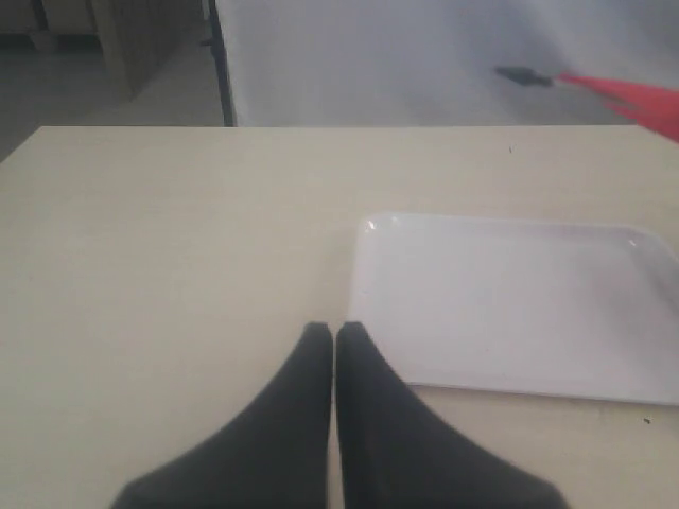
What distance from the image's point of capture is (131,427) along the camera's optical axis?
0.311 meters

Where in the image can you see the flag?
(637, 101)

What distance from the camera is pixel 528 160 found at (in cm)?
59.1

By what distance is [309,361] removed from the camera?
0.316ft

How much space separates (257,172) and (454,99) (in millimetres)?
401

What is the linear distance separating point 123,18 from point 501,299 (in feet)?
8.248

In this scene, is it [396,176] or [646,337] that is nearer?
[646,337]

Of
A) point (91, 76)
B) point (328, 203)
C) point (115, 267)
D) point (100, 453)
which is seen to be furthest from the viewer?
point (91, 76)

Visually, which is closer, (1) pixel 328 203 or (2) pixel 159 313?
(2) pixel 159 313

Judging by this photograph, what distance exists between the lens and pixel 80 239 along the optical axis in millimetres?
470

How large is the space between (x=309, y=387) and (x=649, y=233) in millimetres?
458

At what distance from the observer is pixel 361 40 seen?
2.591ft

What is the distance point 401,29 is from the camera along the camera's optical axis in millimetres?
780

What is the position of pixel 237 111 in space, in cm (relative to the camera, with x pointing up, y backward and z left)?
(19.1, -84.0, 16.1)

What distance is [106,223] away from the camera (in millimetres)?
491

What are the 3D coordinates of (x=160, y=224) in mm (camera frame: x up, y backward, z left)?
(6, -488, 165)

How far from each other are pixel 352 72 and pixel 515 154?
12.60 inches

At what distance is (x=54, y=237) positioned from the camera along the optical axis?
1.553ft
